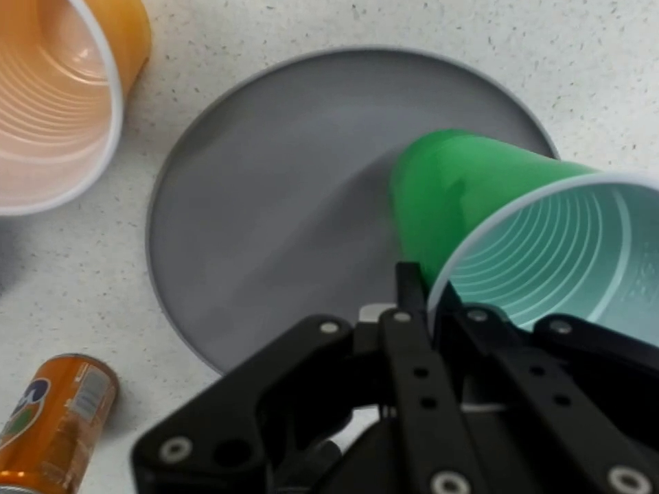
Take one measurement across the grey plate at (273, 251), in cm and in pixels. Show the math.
Actual size ≈ 23.8 cm
Opposite edges: (170, 319), (457, 64)
Size in the image = √((457 − 170)² + (319 − 64)²) = 384 px
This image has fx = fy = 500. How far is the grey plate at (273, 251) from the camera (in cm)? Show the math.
Distance = focal length × actual size / size in the image = 500 × 23.8 / 384 = 31.0 cm
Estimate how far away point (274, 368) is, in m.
0.104
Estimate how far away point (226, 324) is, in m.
0.350
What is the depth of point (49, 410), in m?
0.319
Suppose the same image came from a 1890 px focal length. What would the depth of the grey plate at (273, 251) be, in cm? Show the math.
Distance = focal length × actual size / size in the image = 1890 × 23.8 / 384 = 117.1 cm
